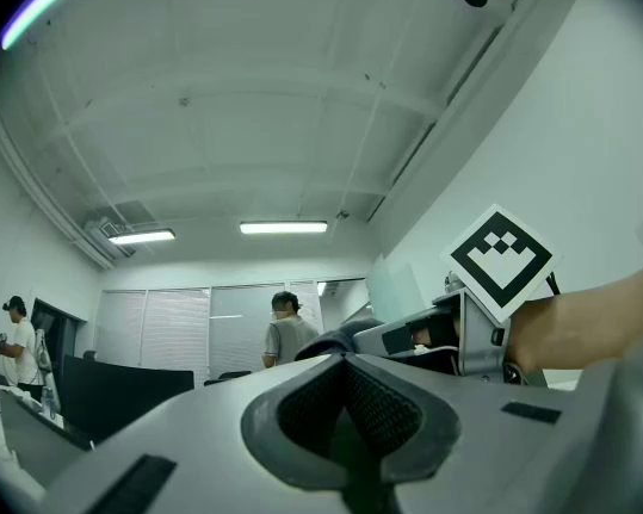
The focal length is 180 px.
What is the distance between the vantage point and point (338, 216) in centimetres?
239.4

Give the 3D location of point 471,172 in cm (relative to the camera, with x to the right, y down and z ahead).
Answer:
(143.5, -85.5, 132.5)

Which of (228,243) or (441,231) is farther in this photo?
(228,243)

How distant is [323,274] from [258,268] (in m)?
1.083

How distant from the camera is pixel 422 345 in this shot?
0.406 feet

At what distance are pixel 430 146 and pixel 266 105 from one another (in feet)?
6.874

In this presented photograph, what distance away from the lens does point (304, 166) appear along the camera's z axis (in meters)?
2.543

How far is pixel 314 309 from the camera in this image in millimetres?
2681

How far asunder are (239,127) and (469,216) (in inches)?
107.93

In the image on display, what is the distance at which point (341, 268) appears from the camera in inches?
123.36

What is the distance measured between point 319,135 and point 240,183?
1.238m

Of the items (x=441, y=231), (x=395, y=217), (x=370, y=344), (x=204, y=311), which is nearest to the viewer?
(x=370, y=344)

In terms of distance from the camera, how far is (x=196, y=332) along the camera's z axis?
7.281 ft

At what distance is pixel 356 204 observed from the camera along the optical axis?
341.0 cm

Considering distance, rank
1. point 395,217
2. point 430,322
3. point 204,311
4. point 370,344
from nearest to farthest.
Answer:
point 430,322
point 370,344
point 204,311
point 395,217

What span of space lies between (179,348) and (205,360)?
442mm

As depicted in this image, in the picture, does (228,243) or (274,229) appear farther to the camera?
(228,243)

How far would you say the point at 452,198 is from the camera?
1.595 m

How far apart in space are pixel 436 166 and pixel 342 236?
202.2 centimetres

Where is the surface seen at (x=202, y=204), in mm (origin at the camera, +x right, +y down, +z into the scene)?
(-2043, -905, 2778)

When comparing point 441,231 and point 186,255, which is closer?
point 441,231

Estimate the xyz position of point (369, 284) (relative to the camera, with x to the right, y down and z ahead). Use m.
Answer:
(0.792, 0.457, 2.896)

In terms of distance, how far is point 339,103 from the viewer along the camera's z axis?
5.696 ft
